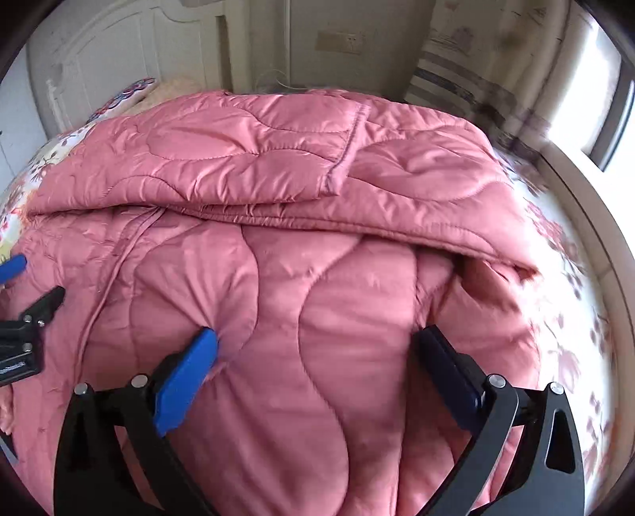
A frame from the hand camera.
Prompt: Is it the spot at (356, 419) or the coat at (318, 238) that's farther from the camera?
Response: the coat at (318, 238)

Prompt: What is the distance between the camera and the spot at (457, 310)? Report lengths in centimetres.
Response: 11.3 cm

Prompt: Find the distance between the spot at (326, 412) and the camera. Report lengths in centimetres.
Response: 9.2 cm

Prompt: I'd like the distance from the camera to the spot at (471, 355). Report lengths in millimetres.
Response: 99 mm

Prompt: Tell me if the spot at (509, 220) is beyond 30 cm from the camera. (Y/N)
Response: N

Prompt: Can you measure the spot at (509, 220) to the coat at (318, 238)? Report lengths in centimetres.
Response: 11.8 cm

